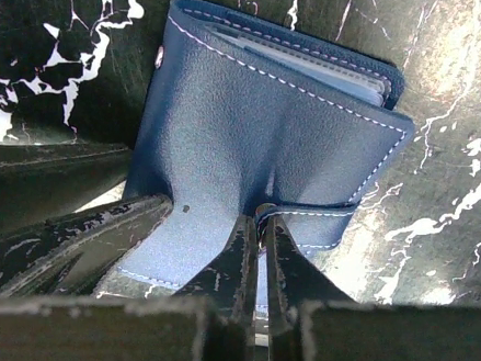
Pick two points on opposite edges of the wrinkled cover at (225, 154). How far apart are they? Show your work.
Actual size: about 7.5 cm
Opposite edges: (139, 132), (365, 190)
Size in the image = sqrt((365 - 139)^2 + (190 - 132)^2) = 233 px
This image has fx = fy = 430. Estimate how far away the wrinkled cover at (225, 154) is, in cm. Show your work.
Depth = focal length * actual size / size in the image = 430 * 7.5 / 233 = 13.8 cm
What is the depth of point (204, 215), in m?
0.152
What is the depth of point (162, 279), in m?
0.173
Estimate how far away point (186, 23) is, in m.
0.109
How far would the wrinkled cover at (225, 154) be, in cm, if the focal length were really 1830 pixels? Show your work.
Depth = focal length * actual size / size in the image = 1830 * 7.5 / 233 = 58.9 cm
